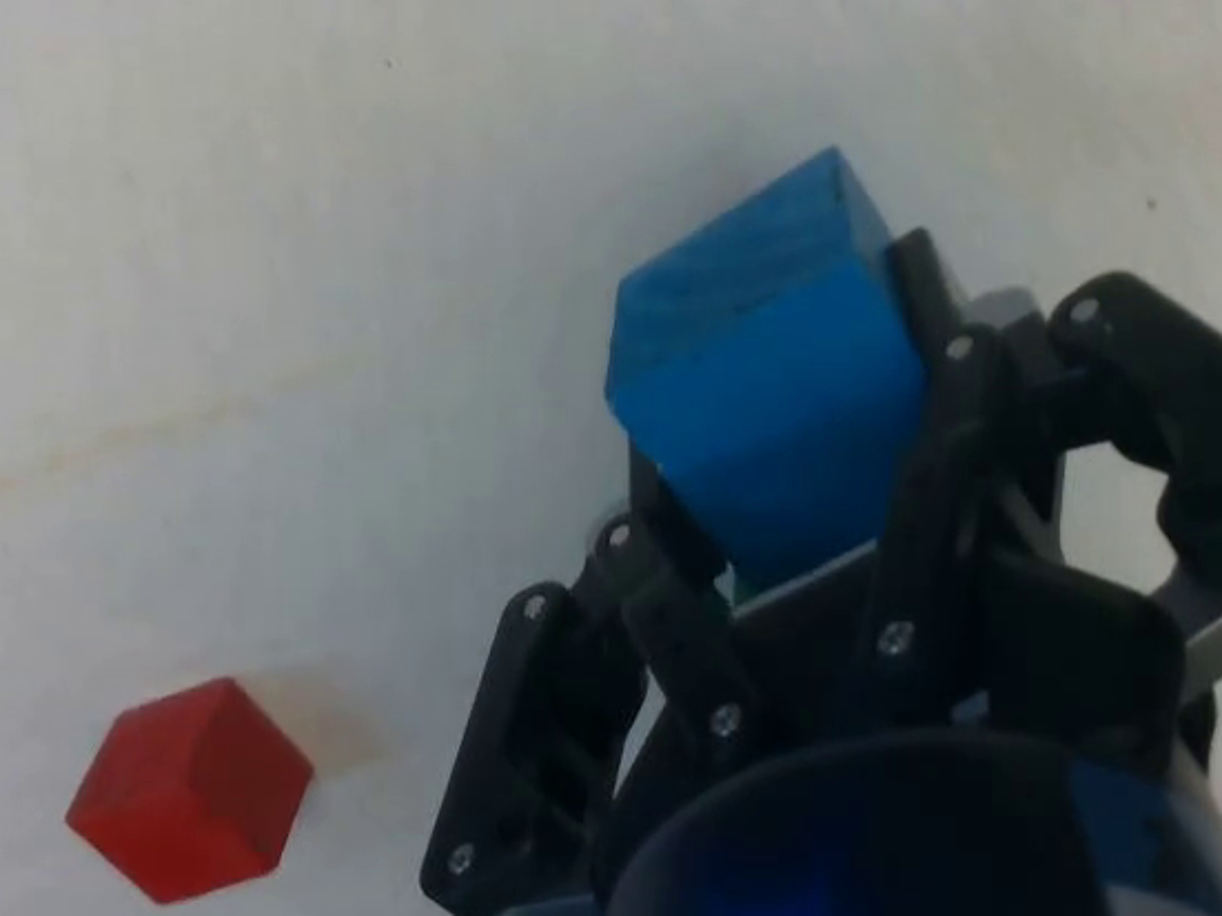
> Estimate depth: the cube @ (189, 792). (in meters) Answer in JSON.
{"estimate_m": 0.424}
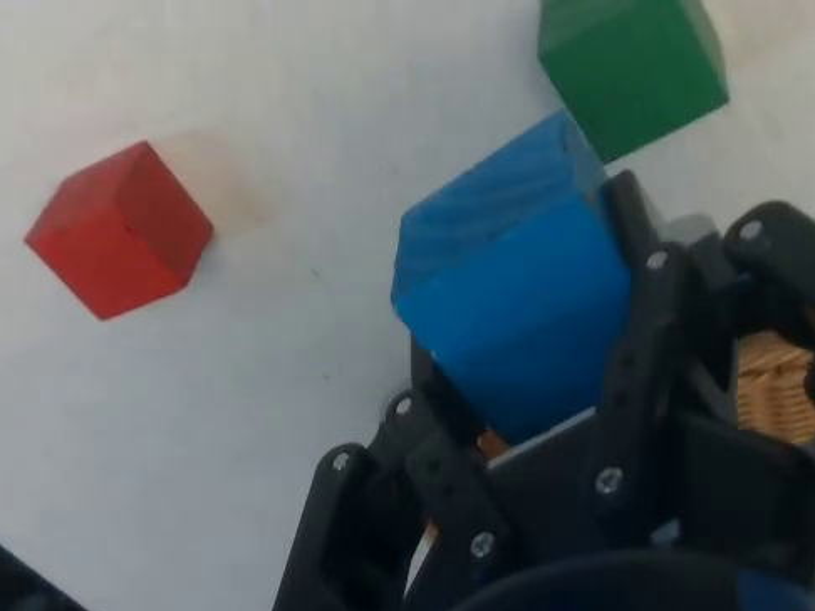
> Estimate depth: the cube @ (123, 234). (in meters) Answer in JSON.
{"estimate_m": 0.423}
